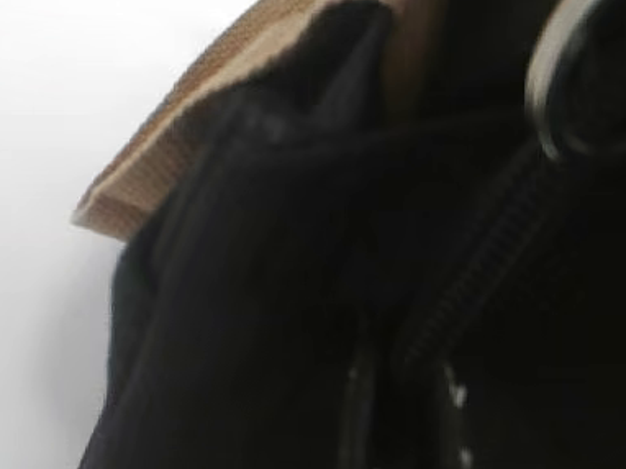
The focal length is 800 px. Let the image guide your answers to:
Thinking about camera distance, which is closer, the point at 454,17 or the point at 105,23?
the point at 454,17

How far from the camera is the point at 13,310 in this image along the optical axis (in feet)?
0.880

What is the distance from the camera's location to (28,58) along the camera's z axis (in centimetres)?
32.7

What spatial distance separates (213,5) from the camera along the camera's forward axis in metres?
0.357

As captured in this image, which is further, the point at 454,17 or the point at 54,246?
the point at 54,246

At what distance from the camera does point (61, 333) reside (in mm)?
266

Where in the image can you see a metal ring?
(592,36)

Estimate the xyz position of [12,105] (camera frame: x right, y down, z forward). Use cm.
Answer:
(-11.3, -4.9, 31.3)

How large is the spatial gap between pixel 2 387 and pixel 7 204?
6.7 centimetres

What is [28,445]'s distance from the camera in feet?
0.808

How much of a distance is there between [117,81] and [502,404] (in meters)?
0.267

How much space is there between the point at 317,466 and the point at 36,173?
0.797 feet

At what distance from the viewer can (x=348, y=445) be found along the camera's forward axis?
0.275ft

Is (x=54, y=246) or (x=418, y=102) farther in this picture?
(x=54, y=246)

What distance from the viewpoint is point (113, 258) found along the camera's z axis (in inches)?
11.11

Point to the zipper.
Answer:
(485,266)

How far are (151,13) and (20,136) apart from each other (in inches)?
3.24

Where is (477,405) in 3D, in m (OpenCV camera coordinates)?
(0.018, 0.019, 0.091)

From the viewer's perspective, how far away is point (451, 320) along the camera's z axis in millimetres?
98
